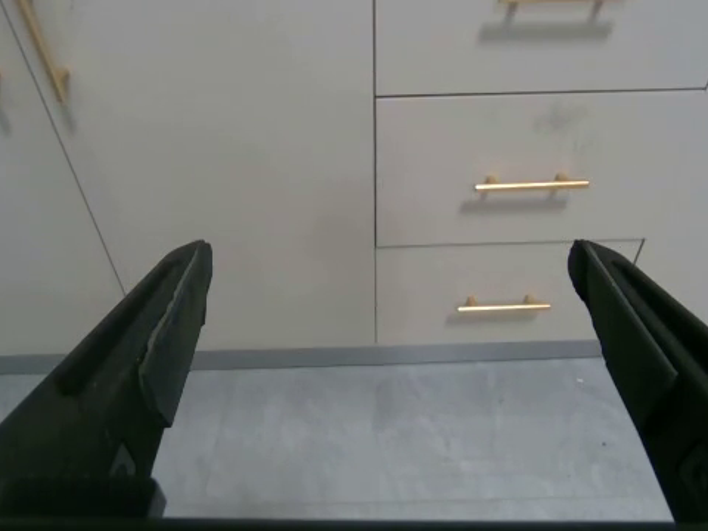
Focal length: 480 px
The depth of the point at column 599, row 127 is 57.4 cm.
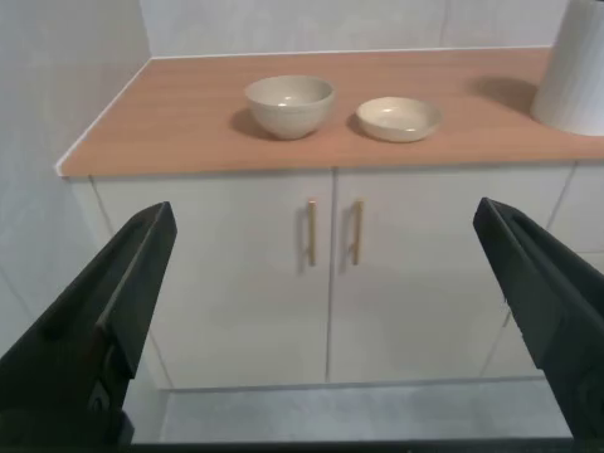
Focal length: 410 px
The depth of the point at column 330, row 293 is 82.0 cm.
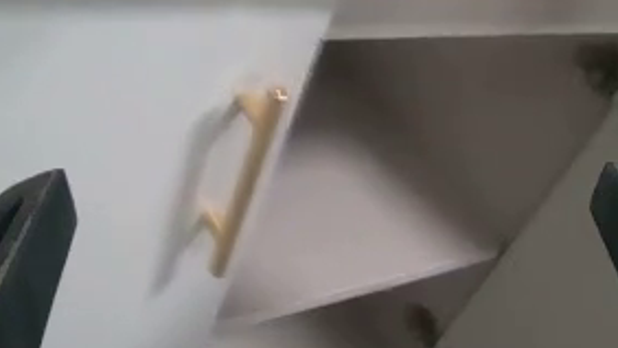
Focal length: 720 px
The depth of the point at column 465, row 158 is 81.6 cm.
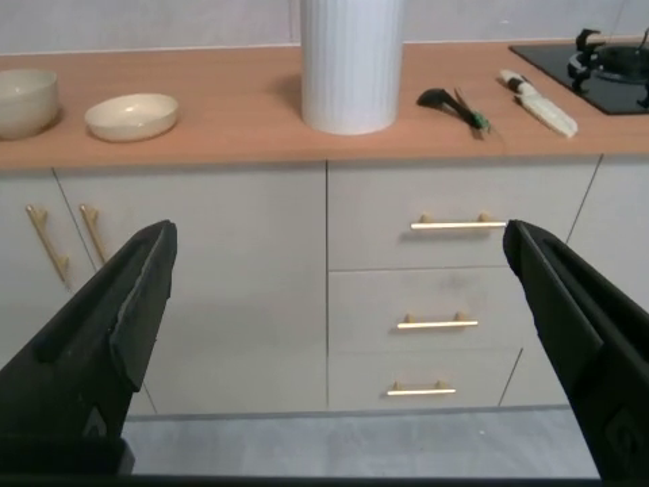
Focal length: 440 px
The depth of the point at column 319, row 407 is 96.8 cm.
